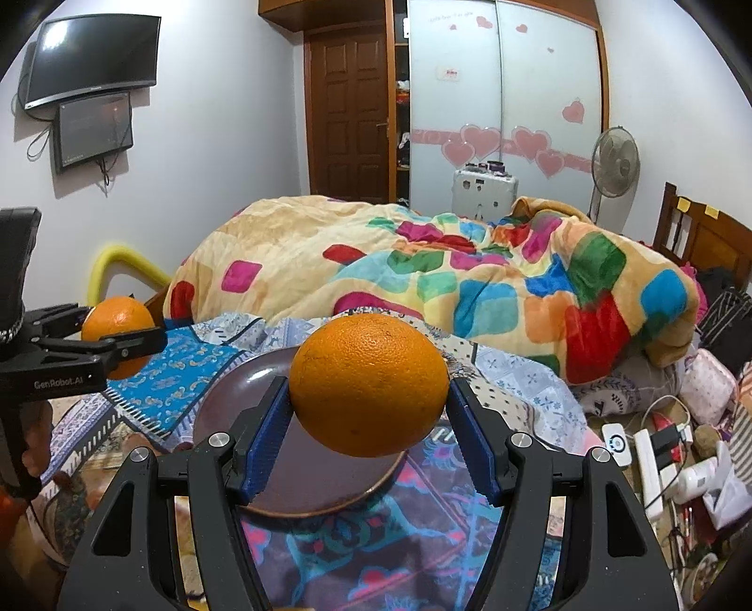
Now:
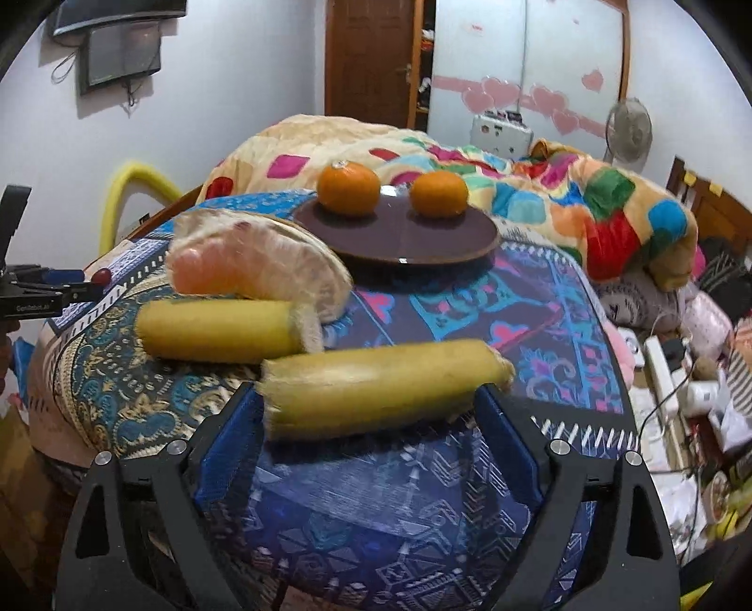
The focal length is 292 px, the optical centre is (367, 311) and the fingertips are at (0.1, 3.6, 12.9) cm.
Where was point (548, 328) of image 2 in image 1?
[434, 569]
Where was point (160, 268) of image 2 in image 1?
[104, 445]
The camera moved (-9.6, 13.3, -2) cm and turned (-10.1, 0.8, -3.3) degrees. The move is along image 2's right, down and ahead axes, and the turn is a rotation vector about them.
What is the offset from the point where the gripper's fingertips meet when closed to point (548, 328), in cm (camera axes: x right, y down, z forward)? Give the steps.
Match in image 1: (434, 569)
Lens distortion: too large to triangulate
Estimated depth ≈ 17.8 cm
Right of the camera ≈ 12.9 cm
Down from the camera ≈ 1.2 cm
From the fingertips = (right, down, depth) − fingertips = (12.9, 1.2, 17.8) − (0.1, 3.6, 12.9) = (12.8, -2.4, 4.9) cm
Between the fingers? no
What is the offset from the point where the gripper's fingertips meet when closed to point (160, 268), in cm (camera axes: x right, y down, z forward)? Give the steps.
Match in image 1: (104, 445)
Lens distortion: too large to triangulate
Estimated depth ≈ 22.5 cm
Right of the camera ≈ -19.8 cm
Down from the camera ≈ -4.1 cm
From the fingertips = (right, down, depth) − fingertips = (-19.8, -4.1, 22.5) − (0.1, 3.6, 12.9) = (-19.9, -7.7, 9.6) cm
Between the fingers? no
